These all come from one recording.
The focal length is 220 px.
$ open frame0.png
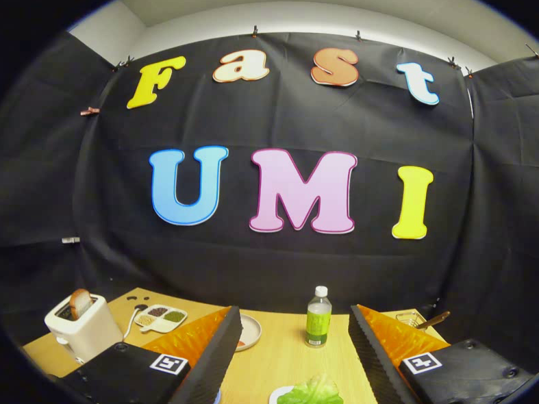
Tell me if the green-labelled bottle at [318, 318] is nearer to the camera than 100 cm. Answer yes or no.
yes
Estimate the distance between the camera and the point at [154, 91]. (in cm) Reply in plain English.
In camera coordinates, the point at [154, 91] has a depth of 83.7 cm.
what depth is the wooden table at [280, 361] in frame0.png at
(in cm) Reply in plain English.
The distance between the lens and the wooden table at [280, 361] in frame0.png is 41.5 cm.
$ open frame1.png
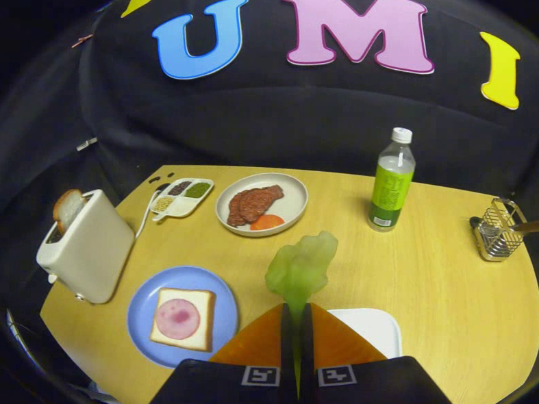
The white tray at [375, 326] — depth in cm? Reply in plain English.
From where the picture was taken, the white tray at [375, 326] is about 23.3 cm away.
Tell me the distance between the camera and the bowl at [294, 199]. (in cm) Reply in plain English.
Relative to the camera, the bowl at [294, 199] sits at a depth of 50.6 cm.
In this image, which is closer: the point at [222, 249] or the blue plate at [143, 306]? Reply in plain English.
Comparing the point at [222, 249] and the blue plate at [143, 306], the smaller distance from the camera belongs to the blue plate at [143, 306].
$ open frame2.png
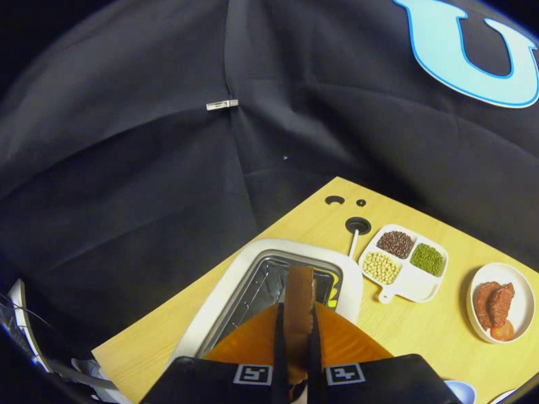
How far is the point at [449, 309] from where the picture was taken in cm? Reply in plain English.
The camera sees the point at [449, 309] at a depth of 23.9 cm.
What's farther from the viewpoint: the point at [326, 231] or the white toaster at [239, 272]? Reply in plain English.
Given the point at [326, 231] and the white toaster at [239, 272], the farther one from the lens is the point at [326, 231].
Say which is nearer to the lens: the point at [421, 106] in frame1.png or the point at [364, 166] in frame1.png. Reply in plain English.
When the point at [421, 106] in frame1.png and the point at [364, 166] in frame1.png are compared by distance to the camera, the closer is the point at [421, 106] in frame1.png.
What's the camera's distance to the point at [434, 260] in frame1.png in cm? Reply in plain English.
Relative to the camera, the point at [434, 260] in frame1.png sits at a depth of 30.9 cm.
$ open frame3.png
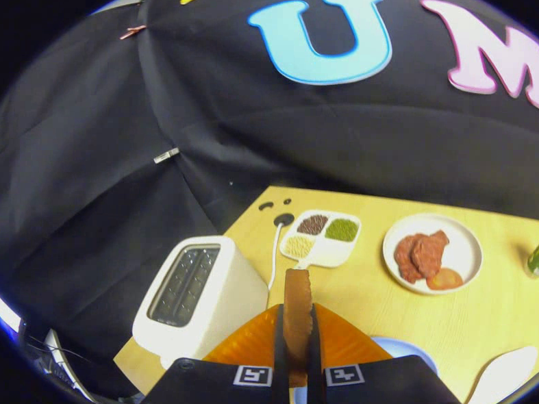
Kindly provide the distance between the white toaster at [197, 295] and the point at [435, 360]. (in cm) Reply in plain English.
In the real scene, the white toaster at [197, 295] and the point at [435, 360] are separated by 35.9 cm, point to point.
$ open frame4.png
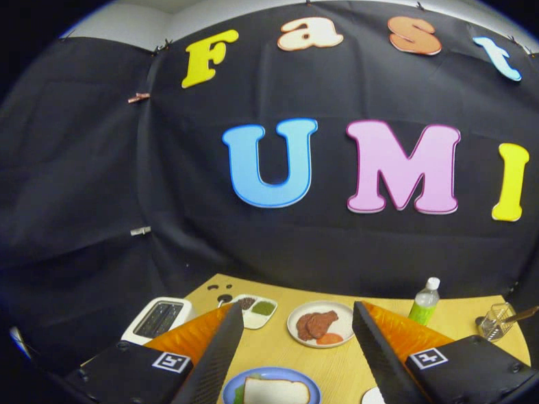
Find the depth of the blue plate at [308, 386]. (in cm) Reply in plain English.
From the lens, the blue plate at [308, 386] is about 30.7 cm away.
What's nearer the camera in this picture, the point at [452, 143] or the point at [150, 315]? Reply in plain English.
Between the point at [452, 143] and the point at [150, 315], the lens is nearest to the point at [150, 315].
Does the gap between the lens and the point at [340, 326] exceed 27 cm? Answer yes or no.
yes
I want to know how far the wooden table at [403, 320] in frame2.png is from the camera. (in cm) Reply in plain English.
The camera sees the wooden table at [403, 320] in frame2.png at a depth of 24.9 cm.
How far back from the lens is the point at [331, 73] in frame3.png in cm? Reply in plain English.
In camera coordinates, the point at [331, 73] in frame3.png has a depth of 42.7 cm.
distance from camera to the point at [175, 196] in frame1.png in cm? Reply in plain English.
From where the picture was taken, the point at [175, 196] in frame1.png is about 57.0 cm away.
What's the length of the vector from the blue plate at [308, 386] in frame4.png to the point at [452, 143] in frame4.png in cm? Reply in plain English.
The distance separating the blue plate at [308, 386] in frame4.png and the point at [452, 143] in frame4.png is roughly 83.3 cm.
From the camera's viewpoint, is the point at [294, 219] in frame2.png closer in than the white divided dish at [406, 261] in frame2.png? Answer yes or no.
no
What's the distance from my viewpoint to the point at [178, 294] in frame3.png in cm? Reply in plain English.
The point at [178, 294] in frame3.png sits 25.5 cm from the camera.
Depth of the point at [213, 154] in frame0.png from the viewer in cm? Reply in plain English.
Looking through the camera, the point at [213, 154] in frame0.png is about 78.4 cm away.
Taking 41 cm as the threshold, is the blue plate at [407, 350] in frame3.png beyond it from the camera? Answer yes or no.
no
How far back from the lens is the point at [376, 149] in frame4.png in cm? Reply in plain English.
From where the picture was taken, the point at [376, 149] in frame4.png is about 59.2 cm away.
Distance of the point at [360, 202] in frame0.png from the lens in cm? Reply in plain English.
The image puts the point at [360, 202] in frame0.png at a depth of 72.6 cm.
